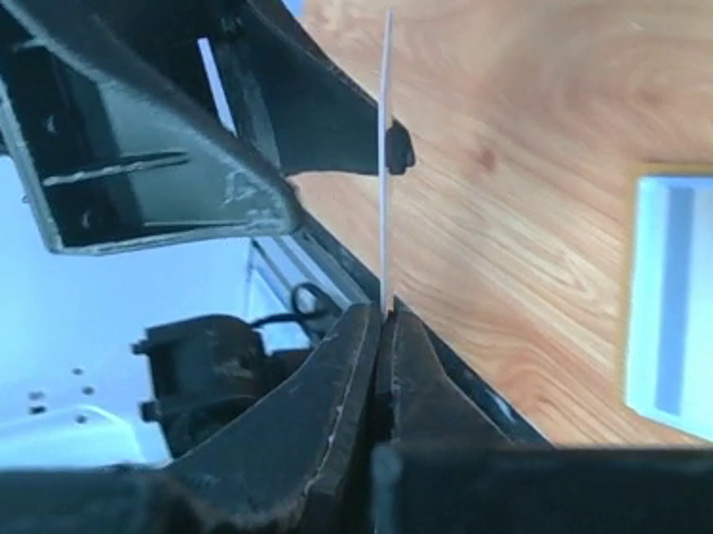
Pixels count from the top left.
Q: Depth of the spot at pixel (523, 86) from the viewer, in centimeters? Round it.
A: 41 centimeters
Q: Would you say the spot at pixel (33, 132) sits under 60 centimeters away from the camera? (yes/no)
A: yes
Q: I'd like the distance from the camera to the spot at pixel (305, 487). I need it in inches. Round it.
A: 3 inches
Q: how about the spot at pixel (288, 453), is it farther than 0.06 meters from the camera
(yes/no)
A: yes
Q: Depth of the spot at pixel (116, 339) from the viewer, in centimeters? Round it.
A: 84 centimeters
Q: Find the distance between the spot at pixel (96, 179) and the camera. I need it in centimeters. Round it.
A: 25 centimeters
